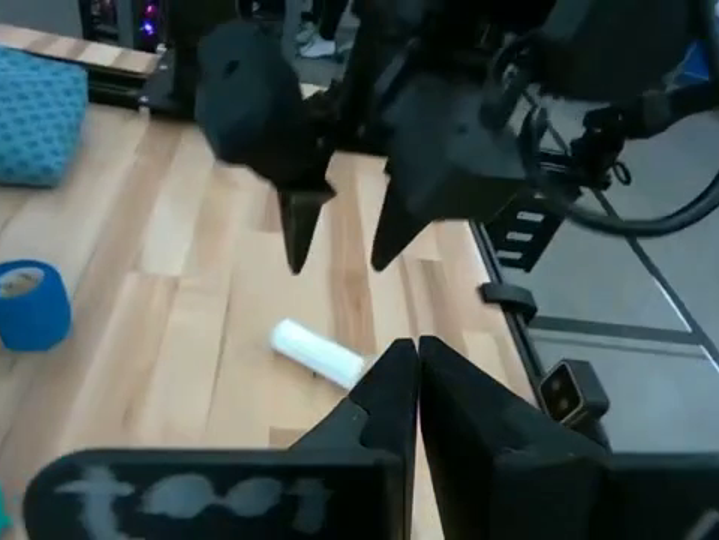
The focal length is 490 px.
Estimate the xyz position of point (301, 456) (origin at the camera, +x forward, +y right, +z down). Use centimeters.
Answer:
(3.7, -0.4, 1.4)

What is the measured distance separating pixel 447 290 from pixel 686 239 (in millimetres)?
2843

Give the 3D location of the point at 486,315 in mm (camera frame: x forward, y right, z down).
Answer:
(499, 131, 48)

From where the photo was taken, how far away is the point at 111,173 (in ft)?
1.758

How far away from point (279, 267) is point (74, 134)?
0.867ft

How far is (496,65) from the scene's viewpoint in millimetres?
186

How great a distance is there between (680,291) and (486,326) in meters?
2.324

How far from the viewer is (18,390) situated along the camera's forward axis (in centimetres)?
33.7

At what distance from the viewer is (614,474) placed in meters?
0.035

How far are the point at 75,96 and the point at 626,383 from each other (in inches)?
74.55

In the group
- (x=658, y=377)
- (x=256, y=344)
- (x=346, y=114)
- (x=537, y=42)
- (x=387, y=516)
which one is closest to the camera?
(x=387, y=516)

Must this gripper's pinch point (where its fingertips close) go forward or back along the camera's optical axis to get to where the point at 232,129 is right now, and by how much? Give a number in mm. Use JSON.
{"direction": "forward", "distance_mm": 88}

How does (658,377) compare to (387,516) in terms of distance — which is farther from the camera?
(658,377)

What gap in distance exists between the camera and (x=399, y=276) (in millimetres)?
516

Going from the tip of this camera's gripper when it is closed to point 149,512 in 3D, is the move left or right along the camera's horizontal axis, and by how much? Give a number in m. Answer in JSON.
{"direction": "left", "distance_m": 0.030}

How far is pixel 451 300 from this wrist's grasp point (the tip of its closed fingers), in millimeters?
405

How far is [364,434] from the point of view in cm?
6.3

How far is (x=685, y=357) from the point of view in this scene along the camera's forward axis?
6.389ft

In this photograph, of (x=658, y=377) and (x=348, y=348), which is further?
(x=658, y=377)

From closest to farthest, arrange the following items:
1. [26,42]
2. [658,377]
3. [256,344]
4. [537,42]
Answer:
[537,42] < [256,344] < [26,42] < [658,377]

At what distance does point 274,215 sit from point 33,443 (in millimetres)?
311

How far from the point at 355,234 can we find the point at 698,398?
6.121 feet

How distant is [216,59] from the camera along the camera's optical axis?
20.7 cm

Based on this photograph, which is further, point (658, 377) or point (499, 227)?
point (658, 377)

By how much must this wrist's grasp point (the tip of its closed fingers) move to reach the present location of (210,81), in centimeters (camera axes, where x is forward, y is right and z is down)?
(10.2, -7.8, -10.1)

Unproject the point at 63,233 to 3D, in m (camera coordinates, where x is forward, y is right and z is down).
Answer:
(0.456, -0.273, -0.034)

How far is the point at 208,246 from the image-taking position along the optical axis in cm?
48.5
